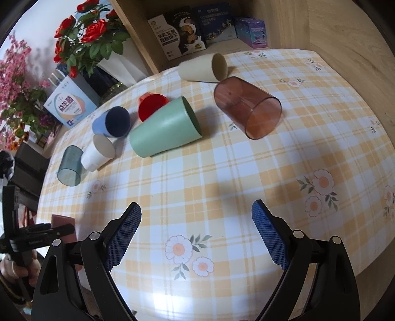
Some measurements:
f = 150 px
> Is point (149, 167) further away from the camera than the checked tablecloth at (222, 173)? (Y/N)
Y
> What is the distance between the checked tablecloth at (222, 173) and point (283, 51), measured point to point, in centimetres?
44.5 centimetres
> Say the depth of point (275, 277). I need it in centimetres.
12.1 centimetres
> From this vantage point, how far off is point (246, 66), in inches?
12.7 inches
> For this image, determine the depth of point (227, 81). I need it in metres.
0.210 metres
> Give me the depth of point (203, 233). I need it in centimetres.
17.7 centimetres
